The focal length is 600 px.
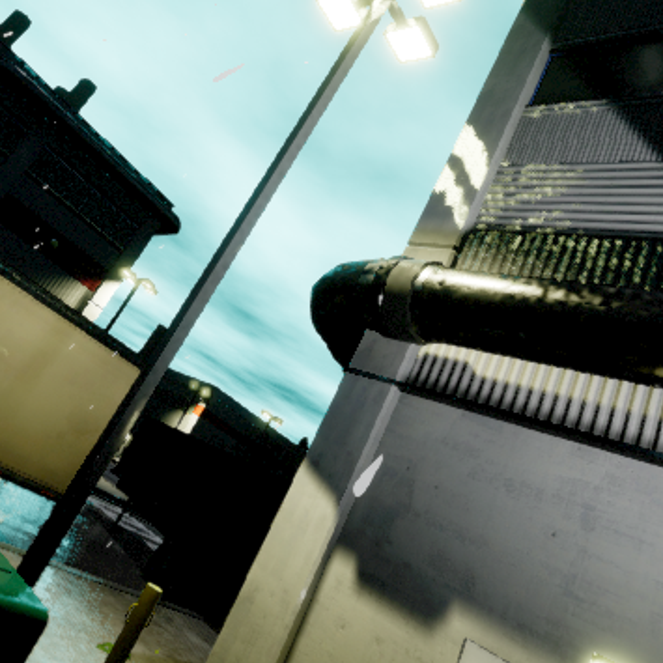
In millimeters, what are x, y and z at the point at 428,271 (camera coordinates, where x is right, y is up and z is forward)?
(1298, 859, 8165)

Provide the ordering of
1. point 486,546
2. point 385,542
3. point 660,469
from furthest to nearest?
point 385,542, point 486,546, point 660,469

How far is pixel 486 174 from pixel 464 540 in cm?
595

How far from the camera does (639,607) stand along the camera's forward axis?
667 centimetres

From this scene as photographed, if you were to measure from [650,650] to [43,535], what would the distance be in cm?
597

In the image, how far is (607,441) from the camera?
23.9 feet

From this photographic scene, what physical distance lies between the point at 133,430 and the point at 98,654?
208 feet

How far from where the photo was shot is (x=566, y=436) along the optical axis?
25.1ft

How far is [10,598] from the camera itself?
195 inches

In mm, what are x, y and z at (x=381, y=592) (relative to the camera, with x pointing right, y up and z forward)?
(588, -3138, 8054)

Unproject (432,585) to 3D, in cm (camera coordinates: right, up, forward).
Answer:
(117, -293, 779)

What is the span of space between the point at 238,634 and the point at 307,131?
673cm

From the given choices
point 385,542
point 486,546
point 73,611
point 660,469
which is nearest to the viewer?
point 660,469

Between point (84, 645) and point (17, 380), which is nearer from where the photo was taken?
point (84, 645)

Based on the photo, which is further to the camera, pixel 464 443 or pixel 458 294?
pixel 464 443

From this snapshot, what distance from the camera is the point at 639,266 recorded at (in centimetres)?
838

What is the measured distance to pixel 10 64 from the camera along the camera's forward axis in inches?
1017

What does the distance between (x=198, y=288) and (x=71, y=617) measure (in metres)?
5.49

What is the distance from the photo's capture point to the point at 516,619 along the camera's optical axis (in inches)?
283

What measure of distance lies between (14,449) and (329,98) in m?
7.67

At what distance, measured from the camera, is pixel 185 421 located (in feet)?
212

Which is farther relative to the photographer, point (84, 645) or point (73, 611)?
point (73, 611)

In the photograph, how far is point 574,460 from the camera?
25.1 ft
